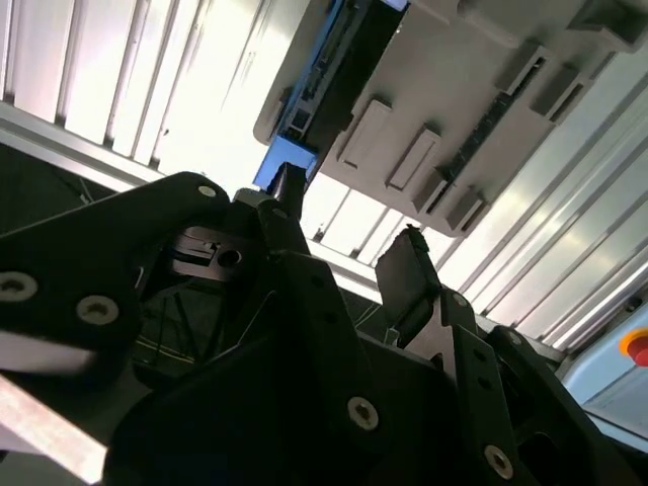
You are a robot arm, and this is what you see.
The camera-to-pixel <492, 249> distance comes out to 0.386 metres.
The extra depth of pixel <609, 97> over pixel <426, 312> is 0.193 metres.
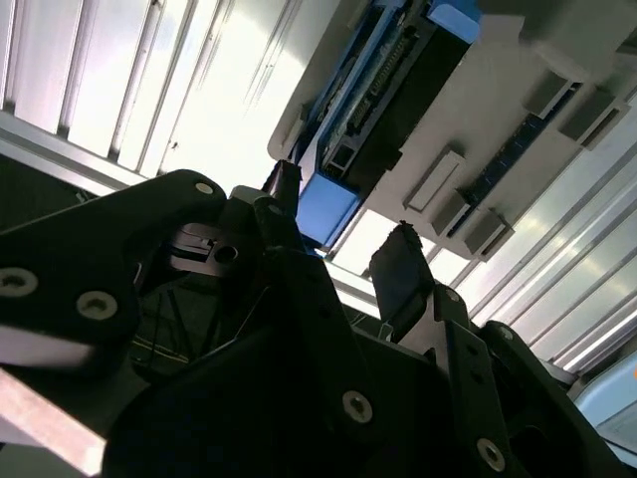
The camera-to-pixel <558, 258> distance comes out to 0.357 metres.
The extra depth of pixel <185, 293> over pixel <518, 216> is 1.028 metres.
